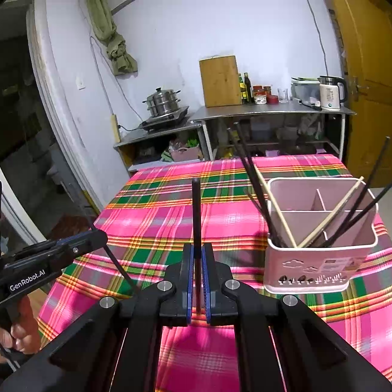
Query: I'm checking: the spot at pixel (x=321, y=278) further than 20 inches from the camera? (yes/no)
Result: no
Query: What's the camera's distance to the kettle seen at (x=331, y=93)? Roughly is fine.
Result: about 32 inches
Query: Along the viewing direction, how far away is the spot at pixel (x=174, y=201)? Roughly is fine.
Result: about 19 inches
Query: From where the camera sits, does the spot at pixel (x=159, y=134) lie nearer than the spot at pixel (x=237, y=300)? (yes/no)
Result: no
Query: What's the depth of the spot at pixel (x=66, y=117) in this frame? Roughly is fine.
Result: about 38 inches
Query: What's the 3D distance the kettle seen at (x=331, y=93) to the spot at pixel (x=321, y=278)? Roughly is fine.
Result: about 48 inches
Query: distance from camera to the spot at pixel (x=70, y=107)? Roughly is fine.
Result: about 37 inches
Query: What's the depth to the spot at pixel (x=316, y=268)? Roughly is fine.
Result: about 7 inches
